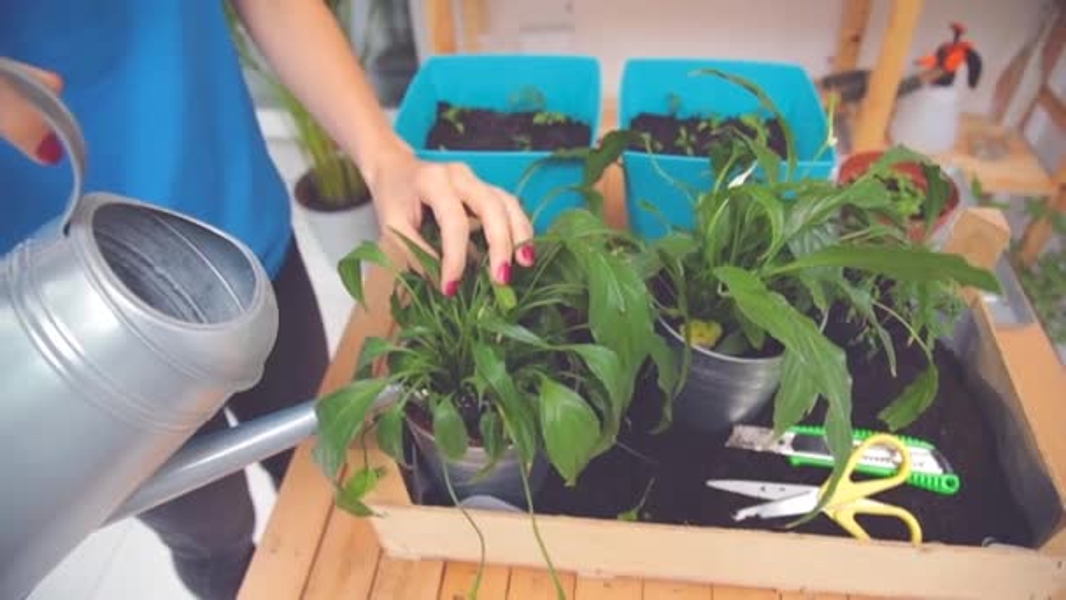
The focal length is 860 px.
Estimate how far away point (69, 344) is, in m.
0.43
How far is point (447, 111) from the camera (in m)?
1.05
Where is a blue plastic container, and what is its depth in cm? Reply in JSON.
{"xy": [709, 102], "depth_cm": 100.3}
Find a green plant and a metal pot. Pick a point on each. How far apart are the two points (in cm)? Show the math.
Green plant: pixel (809, 272), depth ~ 58.4 cm
Metal pot: pixel (474, 465), depth ~ 62.2 cm
Difference across the image ~ 26.8 cm
Depth difference = 62.2 - 58.4 = 3.8 cm
Straight-line distance = sqrt(difference across the image**2 + depth difference**2) = sqrt(26.8**2 + 3.8**2) = 27.1 cm
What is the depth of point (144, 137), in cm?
70.5
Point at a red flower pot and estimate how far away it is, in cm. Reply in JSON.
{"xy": [914, 176], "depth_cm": 87.7}
